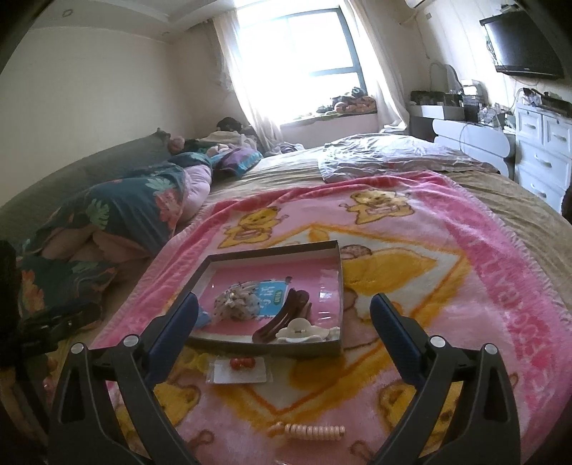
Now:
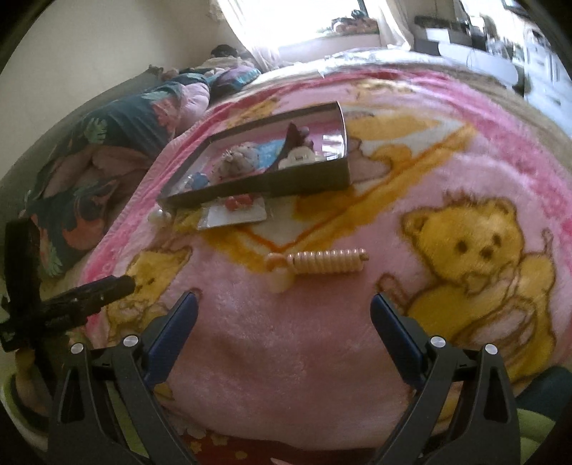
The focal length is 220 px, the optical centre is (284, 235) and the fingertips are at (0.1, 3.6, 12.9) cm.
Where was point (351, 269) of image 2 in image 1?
[332, 439]
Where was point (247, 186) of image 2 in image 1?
[250, 348]
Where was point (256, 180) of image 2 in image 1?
[257, 347]
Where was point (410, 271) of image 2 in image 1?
[377, 438]
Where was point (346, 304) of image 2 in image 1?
[328, 459]
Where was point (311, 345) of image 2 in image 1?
out of view
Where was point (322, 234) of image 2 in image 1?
[313, 405]
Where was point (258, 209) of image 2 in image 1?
[259, 372]
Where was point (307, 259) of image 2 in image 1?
[300, 431]
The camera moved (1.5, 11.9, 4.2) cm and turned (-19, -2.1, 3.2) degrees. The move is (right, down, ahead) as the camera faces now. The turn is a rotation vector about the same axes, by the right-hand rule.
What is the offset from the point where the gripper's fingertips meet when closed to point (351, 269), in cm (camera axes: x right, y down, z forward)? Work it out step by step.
In image 1: (332, 439)
Lens distortion: too large to triangulate
Depth ≈ 15.6 cm
Right of the camera ≈ 5.0 cm
Down from the camera ≈ 2.5 cm
Offset = (right, down, depth) - fingertips = (5.0, 2.5, 15.6) - (0.1, 3.6, 12.9) = (4.9, -1.1, 2.7) cm
Between the fingers? no
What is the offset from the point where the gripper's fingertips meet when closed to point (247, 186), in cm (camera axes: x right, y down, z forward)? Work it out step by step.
In image 1: (250, 348)
Lens distortion: too large to triangulate
Depth ≈ 26.0 cm
Right of the camera = (x - centre x) * depth / focal length = (247 - 284) * 26.0 / 220 = -4.4 cm
Down from the camera = (y - centre y) * depth / focal length = (186 - 235) * 26.0 / 220 = -5.8 cm
Offset = (right, down, depth) - fingertips = (-4.4, -5.8, 26.0) - (0.1, 3.6, 12.9) = (-4.5, -9.4, 13.1) cm
Between the fingers? no
